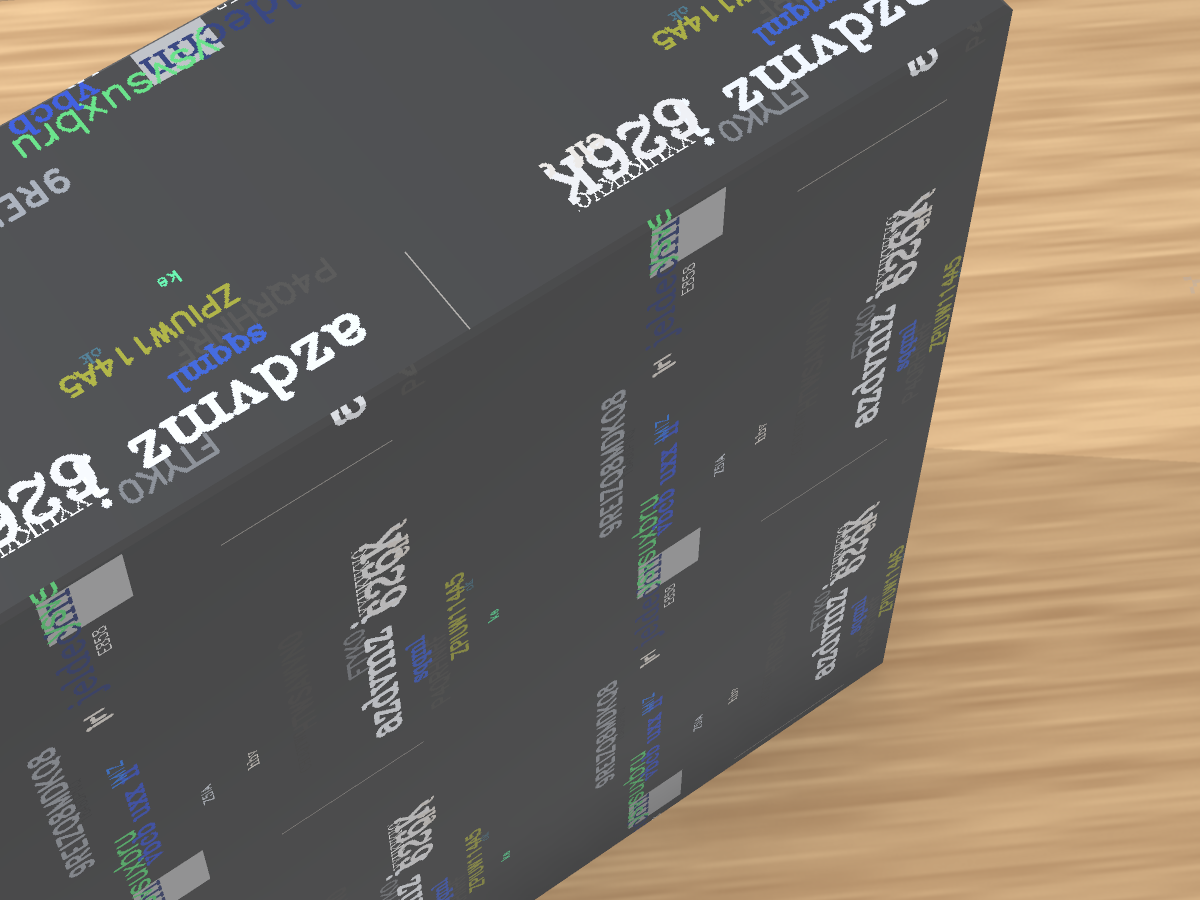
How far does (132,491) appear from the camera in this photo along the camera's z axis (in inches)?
13.68

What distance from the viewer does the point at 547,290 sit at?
36.2 centimetres

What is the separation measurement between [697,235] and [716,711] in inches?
5.97

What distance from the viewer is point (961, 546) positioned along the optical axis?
0.56m

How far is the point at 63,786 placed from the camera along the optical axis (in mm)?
379

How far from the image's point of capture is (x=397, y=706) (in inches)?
16.74

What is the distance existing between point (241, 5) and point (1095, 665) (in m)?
0.23

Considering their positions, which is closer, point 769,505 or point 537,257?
point 537,257

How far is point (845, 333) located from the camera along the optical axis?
0.43 m

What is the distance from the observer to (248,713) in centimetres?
39.7

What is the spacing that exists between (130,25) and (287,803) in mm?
242

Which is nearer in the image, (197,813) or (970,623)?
(197,813)

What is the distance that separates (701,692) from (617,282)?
0.14 metres

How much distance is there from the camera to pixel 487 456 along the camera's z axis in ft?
1.26

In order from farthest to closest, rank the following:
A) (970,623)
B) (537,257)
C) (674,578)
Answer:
(970,623) → (674,578) → (537,257)

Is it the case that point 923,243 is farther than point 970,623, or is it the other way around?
point 970,623

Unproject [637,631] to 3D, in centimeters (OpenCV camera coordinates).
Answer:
(0.6, 2.8, 46.1)

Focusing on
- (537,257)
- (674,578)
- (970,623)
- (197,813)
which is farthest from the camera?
(970,623)

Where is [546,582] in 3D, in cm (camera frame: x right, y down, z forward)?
(-0.8, 1.9, 42.6)

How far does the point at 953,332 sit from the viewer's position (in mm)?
583

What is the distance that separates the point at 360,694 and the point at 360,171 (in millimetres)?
81

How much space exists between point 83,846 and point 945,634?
0.668ft

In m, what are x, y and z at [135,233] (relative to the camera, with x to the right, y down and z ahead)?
(-0.056, -0.026, 0.365)
